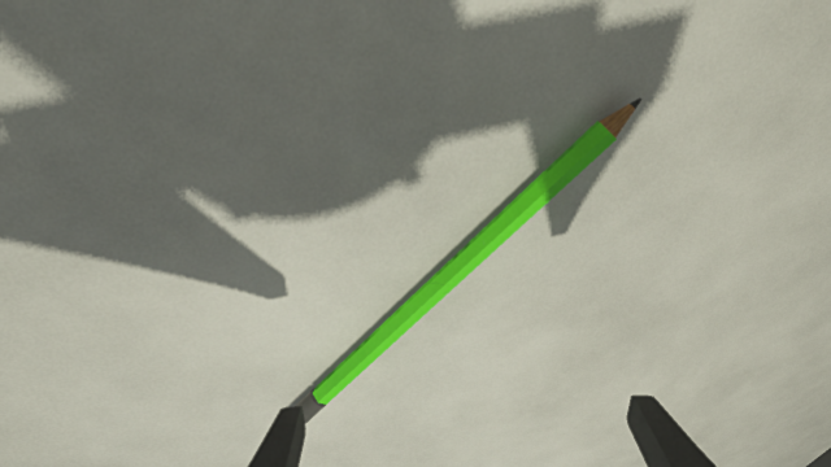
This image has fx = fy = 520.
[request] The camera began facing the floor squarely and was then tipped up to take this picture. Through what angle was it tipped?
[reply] about 43°
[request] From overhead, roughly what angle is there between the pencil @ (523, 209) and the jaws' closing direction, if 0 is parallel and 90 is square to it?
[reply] about 45°
